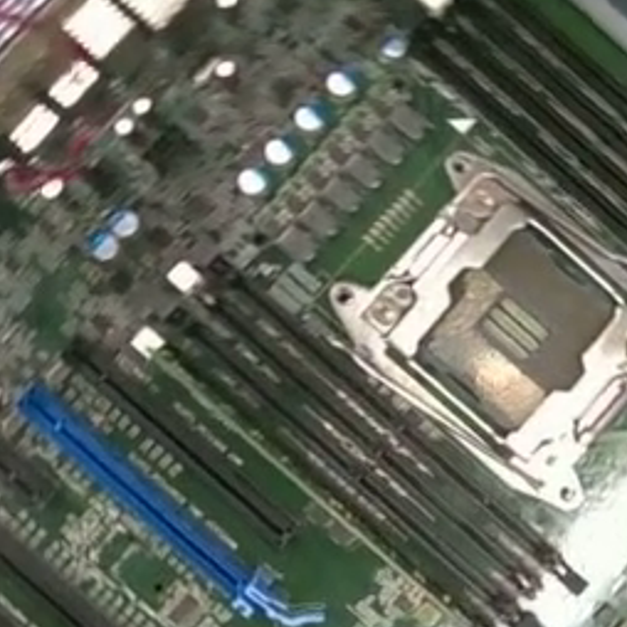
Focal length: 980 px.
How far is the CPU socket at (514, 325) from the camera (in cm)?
31.2
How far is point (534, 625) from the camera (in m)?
0.305
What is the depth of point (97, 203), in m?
0.308
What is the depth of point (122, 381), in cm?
30.3
